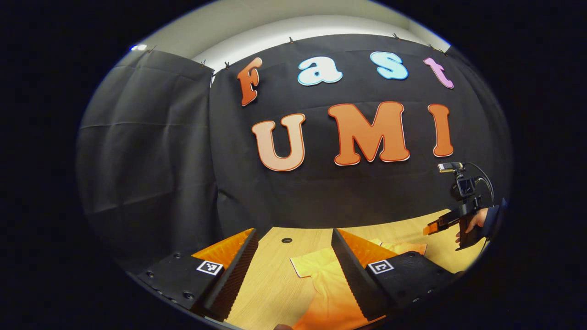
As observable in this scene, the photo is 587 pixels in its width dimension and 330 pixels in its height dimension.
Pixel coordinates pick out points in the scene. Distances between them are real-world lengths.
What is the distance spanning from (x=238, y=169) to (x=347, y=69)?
35.50 inches

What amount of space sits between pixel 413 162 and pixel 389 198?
23.2 cm

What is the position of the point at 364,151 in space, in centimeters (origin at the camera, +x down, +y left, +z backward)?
(-8.4, -32.5, -60.4)

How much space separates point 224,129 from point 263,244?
0.785 meters

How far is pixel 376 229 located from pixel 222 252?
0.707m

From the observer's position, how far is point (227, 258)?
0.272 feet

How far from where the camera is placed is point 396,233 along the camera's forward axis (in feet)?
1.575

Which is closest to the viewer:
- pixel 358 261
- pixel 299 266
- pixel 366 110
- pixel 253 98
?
pixel 358 261

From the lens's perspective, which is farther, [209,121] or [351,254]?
[209,121]

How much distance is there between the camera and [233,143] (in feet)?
2.710

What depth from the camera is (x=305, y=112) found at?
2.243ft

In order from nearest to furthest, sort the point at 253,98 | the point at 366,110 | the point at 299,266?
1. the point at 299,266
2. the point at 366,110
3. the point at 253,98

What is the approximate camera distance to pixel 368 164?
60.7 centimetres

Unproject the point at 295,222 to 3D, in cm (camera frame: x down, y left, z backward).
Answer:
(33.8, -1.5, -75.6)

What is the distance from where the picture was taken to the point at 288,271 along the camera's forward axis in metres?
0.416

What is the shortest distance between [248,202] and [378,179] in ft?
2.330

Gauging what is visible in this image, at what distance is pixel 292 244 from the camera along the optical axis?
61.3 cm

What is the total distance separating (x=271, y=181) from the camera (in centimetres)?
77.6

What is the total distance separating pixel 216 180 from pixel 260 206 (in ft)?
1.110

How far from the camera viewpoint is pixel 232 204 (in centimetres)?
81.1

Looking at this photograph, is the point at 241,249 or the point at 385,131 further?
the point at 385,131

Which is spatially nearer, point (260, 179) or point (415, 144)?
point (415, 144)

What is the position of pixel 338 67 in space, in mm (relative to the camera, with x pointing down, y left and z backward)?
(-624, -250, -596)
